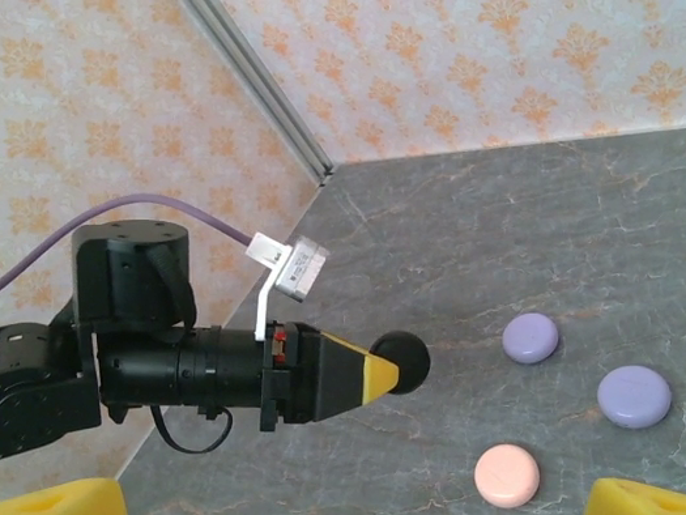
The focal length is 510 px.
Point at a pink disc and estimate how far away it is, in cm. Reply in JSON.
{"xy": [506, 469], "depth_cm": 39.5}
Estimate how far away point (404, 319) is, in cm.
58.4
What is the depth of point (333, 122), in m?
0.868
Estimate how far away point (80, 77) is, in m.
0.678
